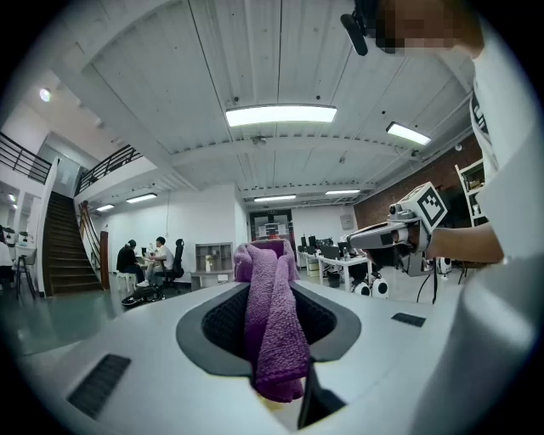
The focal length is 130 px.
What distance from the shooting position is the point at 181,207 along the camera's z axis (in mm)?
2930

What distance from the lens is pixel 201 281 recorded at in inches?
101.27

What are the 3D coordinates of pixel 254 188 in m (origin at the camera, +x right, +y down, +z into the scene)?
(-0.418, -0.878, 3.729)

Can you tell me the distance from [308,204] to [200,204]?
359.6cm

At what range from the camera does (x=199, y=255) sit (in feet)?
8.762

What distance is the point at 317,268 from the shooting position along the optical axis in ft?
12.077

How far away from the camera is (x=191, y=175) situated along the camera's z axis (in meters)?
2.599

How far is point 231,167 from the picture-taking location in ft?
8.526

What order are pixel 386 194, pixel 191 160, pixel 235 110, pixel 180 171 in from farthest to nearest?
1. pixel 386 194
2. pixel 180 171
3. pixel 191 160
4. pixel 235 110

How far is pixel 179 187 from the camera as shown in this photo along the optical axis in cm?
301.9

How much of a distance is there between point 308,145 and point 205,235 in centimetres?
281.8

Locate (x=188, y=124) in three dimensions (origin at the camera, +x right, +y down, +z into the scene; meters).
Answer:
(-1.130, -1.315, 1.386)

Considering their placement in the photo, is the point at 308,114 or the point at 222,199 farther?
the point at 222,199

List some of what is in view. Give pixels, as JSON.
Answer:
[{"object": "cloth", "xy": [273, 314]}]

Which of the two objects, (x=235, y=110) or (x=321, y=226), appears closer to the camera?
(x=235, y=110)

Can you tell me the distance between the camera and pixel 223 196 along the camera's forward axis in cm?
300.7

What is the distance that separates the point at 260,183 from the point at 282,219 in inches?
69.53

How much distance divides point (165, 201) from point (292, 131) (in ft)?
11.679
